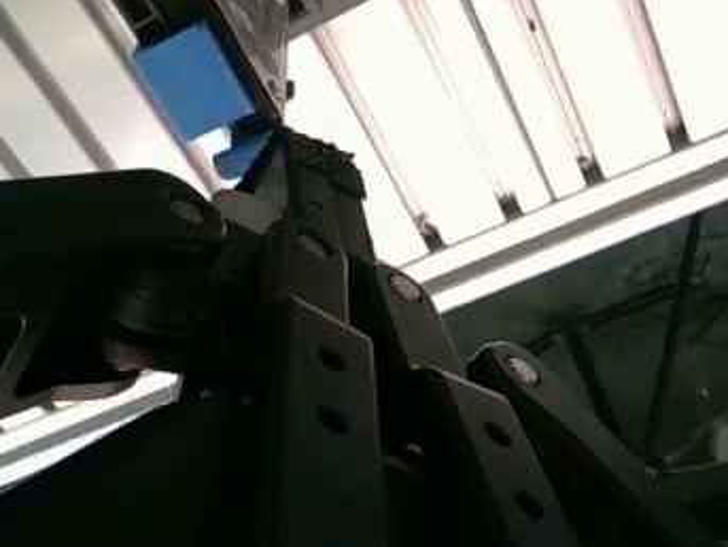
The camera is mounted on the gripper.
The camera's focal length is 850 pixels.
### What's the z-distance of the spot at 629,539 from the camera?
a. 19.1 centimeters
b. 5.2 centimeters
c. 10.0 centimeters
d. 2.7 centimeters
c

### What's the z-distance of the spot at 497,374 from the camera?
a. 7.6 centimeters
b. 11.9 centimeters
b

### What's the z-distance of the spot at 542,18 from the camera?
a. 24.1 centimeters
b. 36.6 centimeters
b

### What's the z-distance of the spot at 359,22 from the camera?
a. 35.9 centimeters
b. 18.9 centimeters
a

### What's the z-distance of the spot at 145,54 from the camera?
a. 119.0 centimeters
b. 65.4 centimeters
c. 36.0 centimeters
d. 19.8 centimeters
d

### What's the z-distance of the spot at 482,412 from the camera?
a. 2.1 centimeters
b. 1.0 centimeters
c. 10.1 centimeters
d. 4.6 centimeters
c

